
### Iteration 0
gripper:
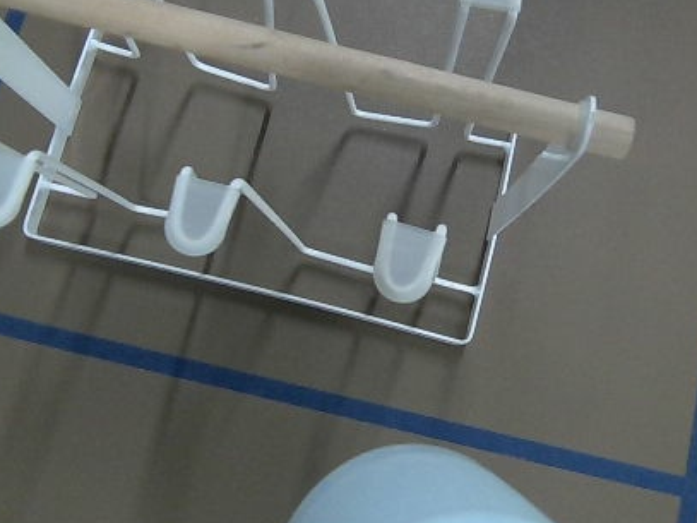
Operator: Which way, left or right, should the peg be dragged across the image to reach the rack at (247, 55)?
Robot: left

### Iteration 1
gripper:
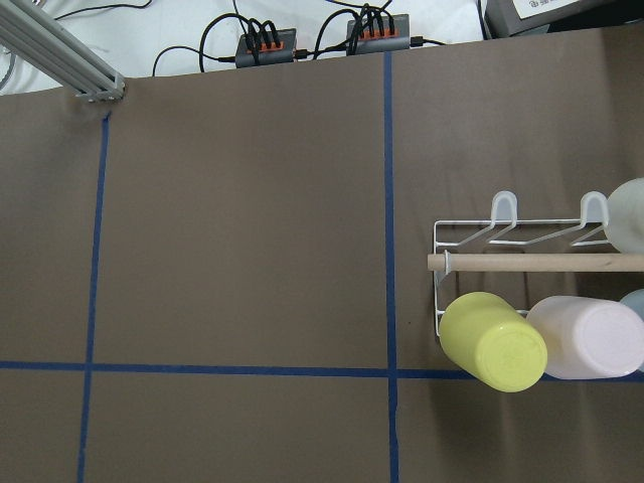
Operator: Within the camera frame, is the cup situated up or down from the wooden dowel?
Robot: down
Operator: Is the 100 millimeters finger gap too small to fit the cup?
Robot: no
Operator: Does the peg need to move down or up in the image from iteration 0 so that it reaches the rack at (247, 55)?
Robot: up
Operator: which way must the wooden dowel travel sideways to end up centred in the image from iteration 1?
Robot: left
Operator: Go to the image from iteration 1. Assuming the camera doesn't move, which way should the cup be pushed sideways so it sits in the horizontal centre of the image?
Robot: left
